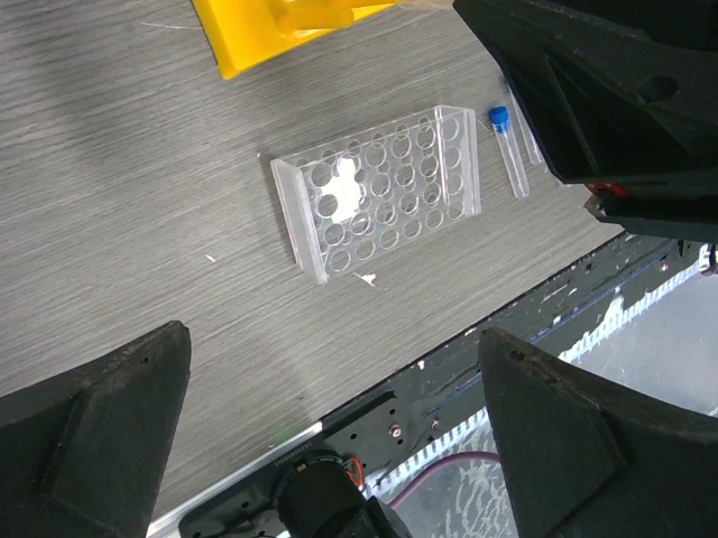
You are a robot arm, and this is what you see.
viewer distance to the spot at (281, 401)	0.366 meters
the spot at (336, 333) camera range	0.370 meters
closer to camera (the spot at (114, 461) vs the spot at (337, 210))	the spot at (114, 461)
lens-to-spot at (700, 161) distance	0.131 meters
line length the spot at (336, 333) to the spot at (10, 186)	0.226 meters
